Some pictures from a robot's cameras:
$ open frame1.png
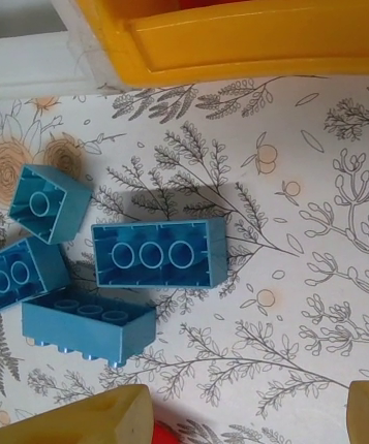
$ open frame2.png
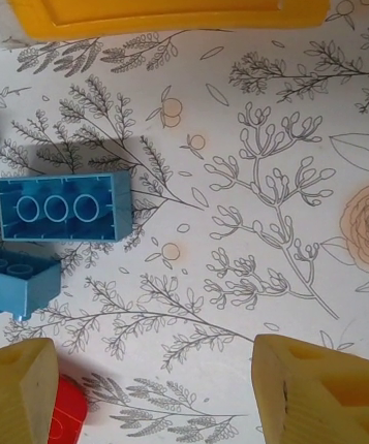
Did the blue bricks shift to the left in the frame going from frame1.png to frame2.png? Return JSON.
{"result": "yes"}
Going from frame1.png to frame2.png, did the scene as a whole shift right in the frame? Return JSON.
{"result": "no"}
